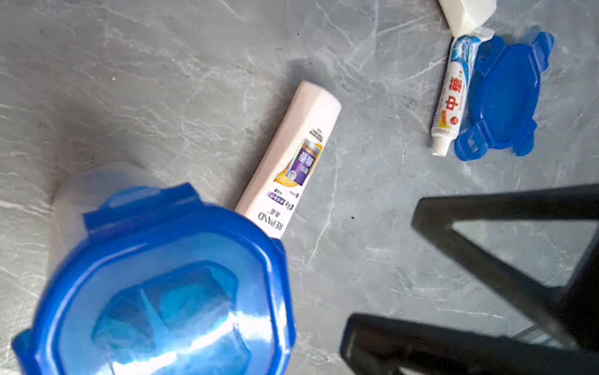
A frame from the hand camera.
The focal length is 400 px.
(1) In terms of distance from the camera, by what margin does the point at (425, 12) exceed the lid at pixel (160, 328)?
Options: 6.8 in | 9.5 in
Solution: 9.5 in
(2) Could you check if the point at (437, 278) is closer to the camera than 30 in?
Options: No | Yes
Solution: Yes
(3) Compute the depth of the point at (184, 62) in camera coordinates.
Options: 5.5 in | 9.6 in
Solution: 9.6 in
(4) Estimate the real-world distance between the lid at pixel (160, 328) and the point at (437, 278).
Options: 14.1 in | 35.9 in | 8.8 in | 22.5 in
Solution: 14.1 in
(5) how far the point at (425, 12) from the point at (232, 29)
Options: 4.3 in | 6.6 in | 2.8 in
Solution: 6.6 in
(6) Report the depth value at the point at (306, 137).
Options: 10.7 in | 23.0 in
Solution: 10.7 in
(7) Need depth of the point at (421, 0) from the camera.
Options: 9.0 in | 20.3 in | 13.5 in
Solution: 13.5 in
